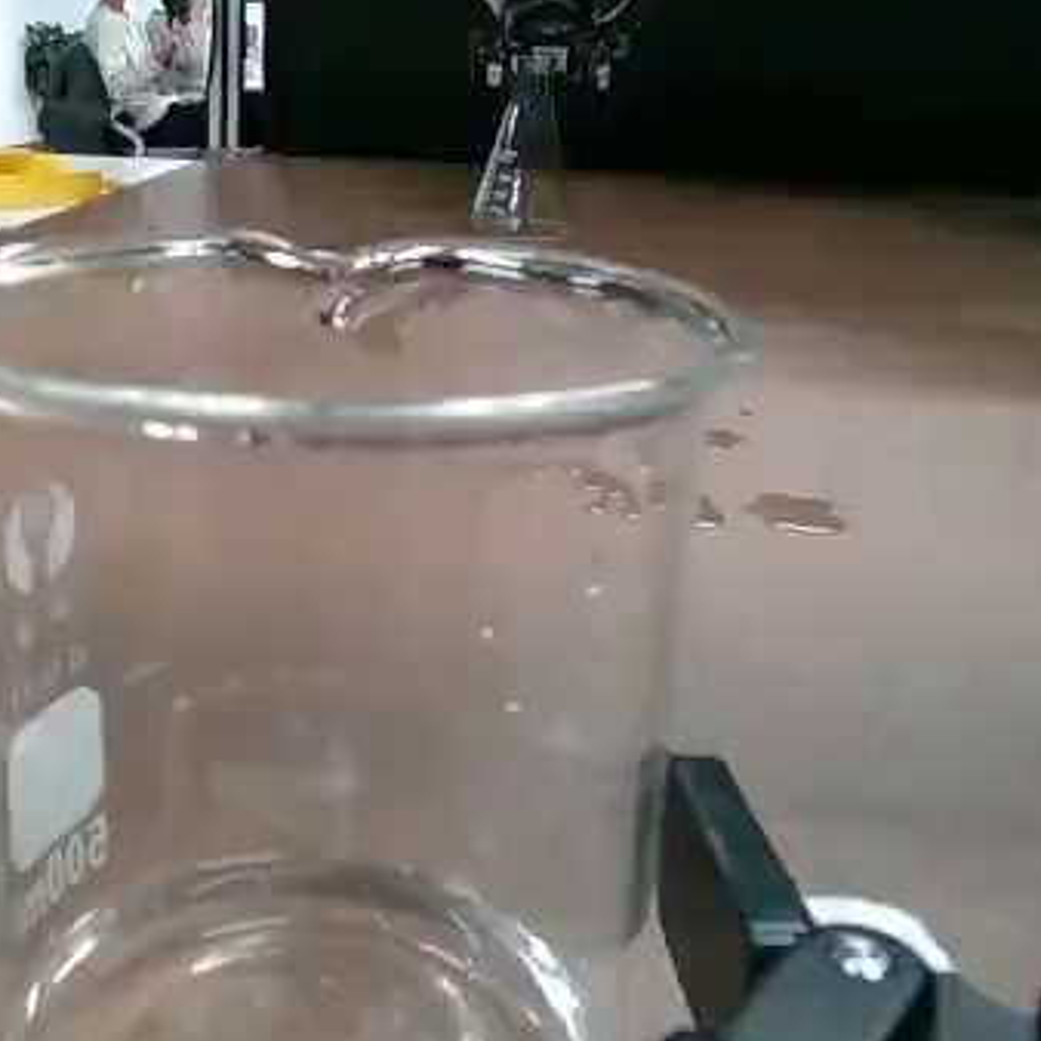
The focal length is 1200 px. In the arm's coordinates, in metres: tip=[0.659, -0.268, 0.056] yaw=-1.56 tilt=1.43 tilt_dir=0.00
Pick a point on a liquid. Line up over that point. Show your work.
Liquid: pixel (269, 980)
Going straight down, the gripper lands at: (311, 821)
Error right in the image ≈ -0.005 m
Error up in the image ≈ -0.004 m
Image right, in the arm's axes = (cos(yaw), sin(yaw)) = (cos(-1.56), sin(-1.56)) = (0.011, -1.000)
Image up, in the arm's axes = (-sin(yaw), cos(yaw)) = (1.000, 0.011)
Move = error right * image right + error up * image up = -0.005 * (0.011, -1.000) + (-0.004) * (1.000, 0.011) = (-0.004, 0.005) m
Goal = tip + move = (0.659, -0.268) + (-0.004, 0.005) = (0.655, -0.263) m
Distance to move = sqrt((-0.004)^2 + 0.005^2) = 0.006 m
Lined up before moving (within 0.02 m)? 0.006 < 0.02, so yes
